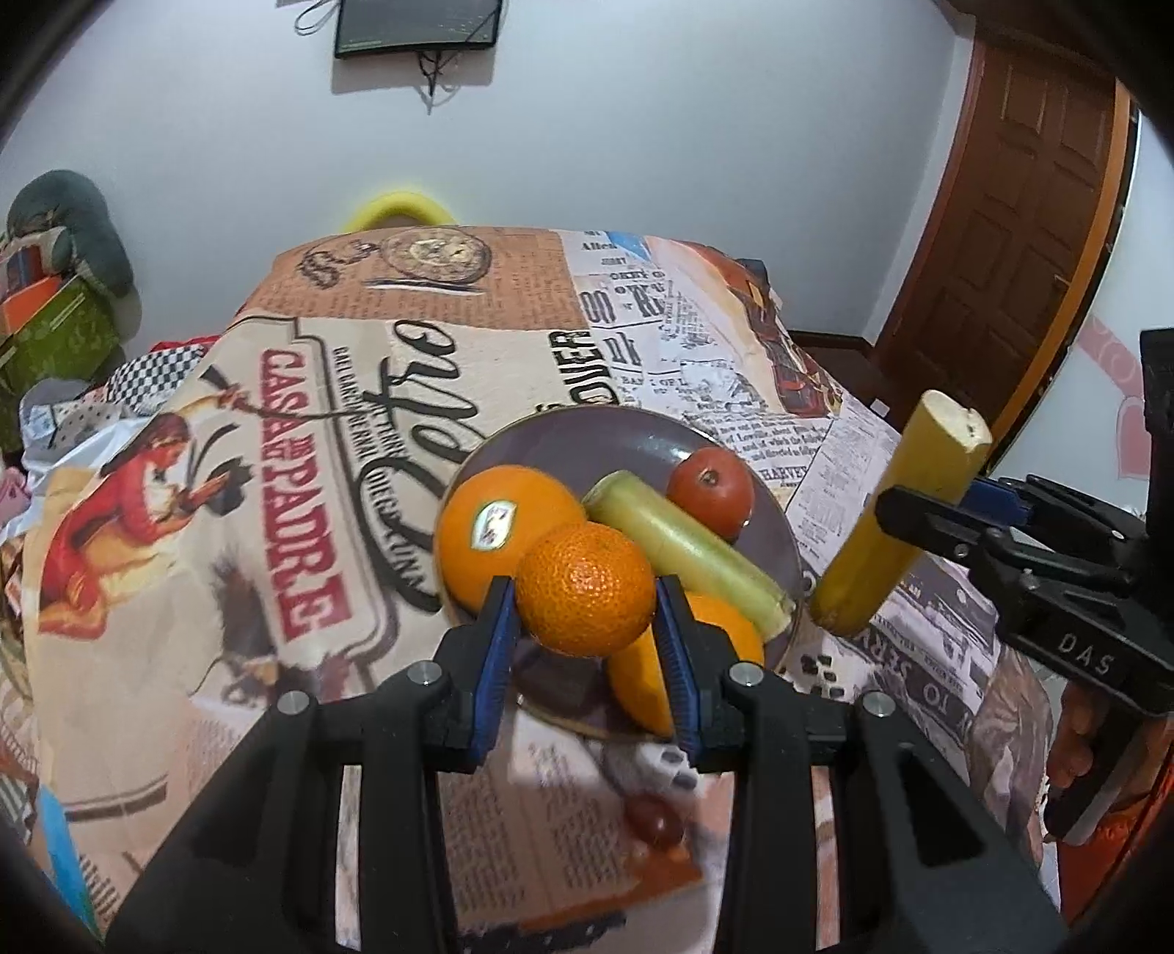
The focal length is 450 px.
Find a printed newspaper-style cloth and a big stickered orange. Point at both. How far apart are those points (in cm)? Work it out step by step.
Printed newspaper-style cloth: at (250, 551), depth ≈ 17.8 cm
Big stickered orange: at (503, 508), depth ≈ 16.7 cm
Difference in the image plane ≈ 14.1 cm
Depth difference = 17.8 − 16.7 = 1.1 cm
Straight-line distance = √(difference in the image plane² + depth difference²) = √(14.1² + 1.1²) = 14.1 cm
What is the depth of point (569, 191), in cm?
109.0
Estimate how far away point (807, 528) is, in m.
0.268
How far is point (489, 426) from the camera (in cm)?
29.7
